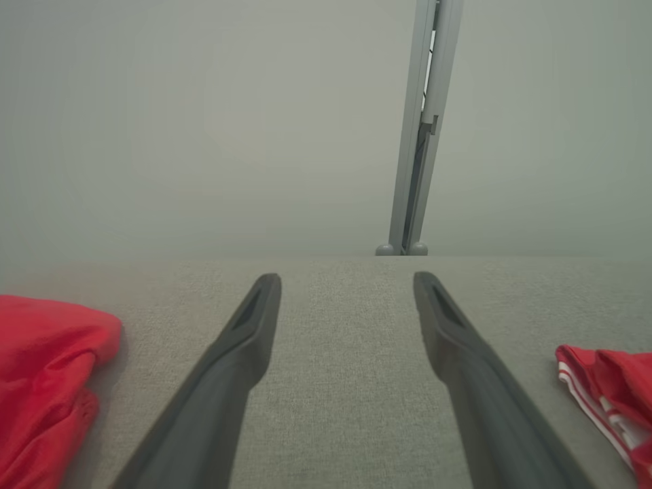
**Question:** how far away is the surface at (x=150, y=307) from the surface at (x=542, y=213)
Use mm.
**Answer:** 736 millimetres

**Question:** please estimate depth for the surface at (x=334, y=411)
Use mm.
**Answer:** 214 millimetres

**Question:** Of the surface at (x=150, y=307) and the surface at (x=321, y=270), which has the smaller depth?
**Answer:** the surface at (x=150, y=307)

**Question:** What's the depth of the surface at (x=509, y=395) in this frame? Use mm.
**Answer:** 61 millimetres

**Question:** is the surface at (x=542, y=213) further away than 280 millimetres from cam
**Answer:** yep

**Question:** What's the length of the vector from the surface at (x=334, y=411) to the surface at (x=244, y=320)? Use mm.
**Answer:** 158 millimetres

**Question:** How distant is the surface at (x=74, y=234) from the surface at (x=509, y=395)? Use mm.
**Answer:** 867 millimetres

